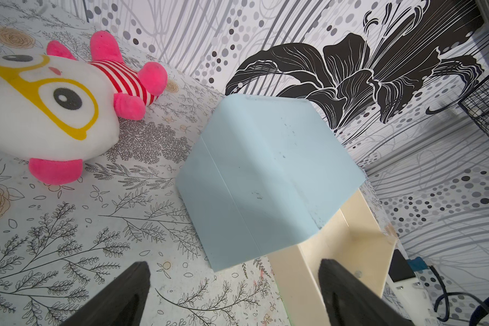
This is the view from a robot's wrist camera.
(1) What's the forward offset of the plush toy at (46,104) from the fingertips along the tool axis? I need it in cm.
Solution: Roughly 11.0 cm
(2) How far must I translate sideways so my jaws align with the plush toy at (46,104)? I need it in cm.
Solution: 16.8 cm left
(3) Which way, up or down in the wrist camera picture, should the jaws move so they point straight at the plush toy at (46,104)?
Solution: Up
